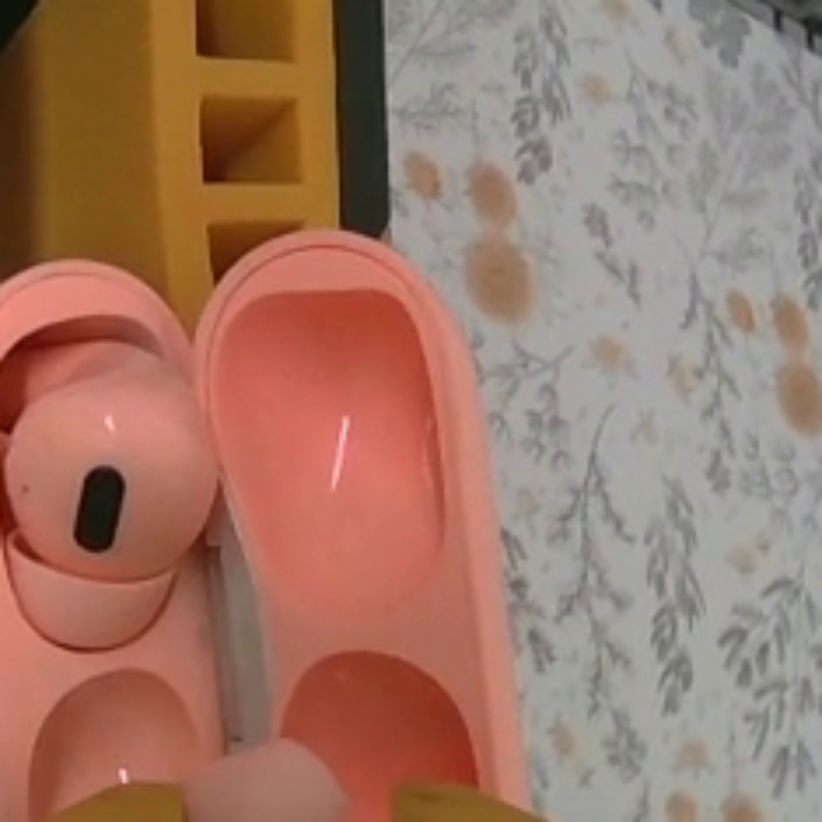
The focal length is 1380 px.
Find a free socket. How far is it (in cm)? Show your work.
Location: (113, 746)
Edge pixels: (32, 759), (187, 716)
Span in pixels = sqrt((187 - 32)**2 + (759 - 716)**2) = 161 px
Real span ~ 1.2 cm
Depth = focal length * real span / span in pixels = 1380 * 1.2 / 161 = 10.3 cm
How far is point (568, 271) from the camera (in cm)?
62.6
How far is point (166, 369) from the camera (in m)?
0.10
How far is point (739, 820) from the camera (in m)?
0.59
